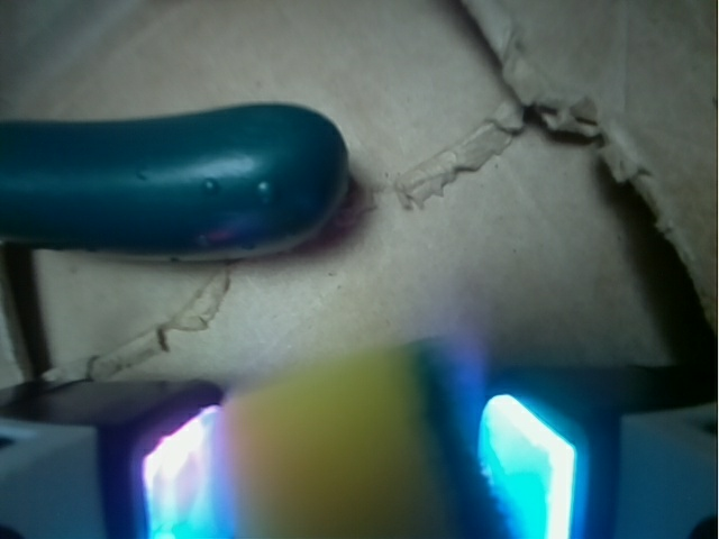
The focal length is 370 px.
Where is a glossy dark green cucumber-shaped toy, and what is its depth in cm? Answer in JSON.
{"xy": [170, 173], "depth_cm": 4.7}
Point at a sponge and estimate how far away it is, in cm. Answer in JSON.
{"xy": [337, 449], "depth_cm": 6.2}
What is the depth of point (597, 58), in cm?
6.2
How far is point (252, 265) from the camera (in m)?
0.067
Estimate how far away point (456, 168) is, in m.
0.064
